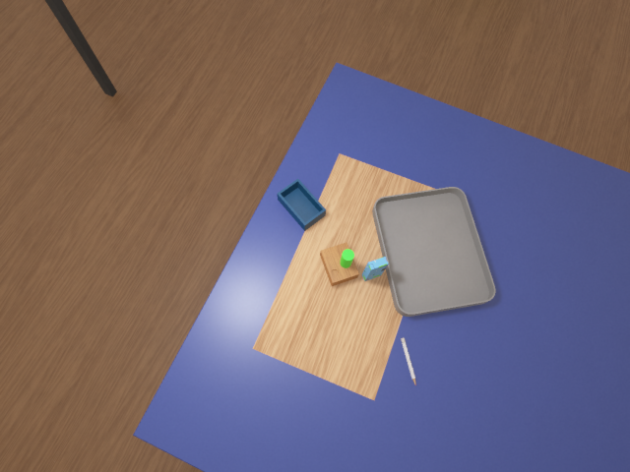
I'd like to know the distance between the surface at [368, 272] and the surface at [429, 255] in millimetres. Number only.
202
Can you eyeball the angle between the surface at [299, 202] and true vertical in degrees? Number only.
90
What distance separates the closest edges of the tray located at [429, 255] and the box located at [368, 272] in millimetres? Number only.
16
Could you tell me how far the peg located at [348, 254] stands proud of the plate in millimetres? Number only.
64
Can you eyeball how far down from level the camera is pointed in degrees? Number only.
70
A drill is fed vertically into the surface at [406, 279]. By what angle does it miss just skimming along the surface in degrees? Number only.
90
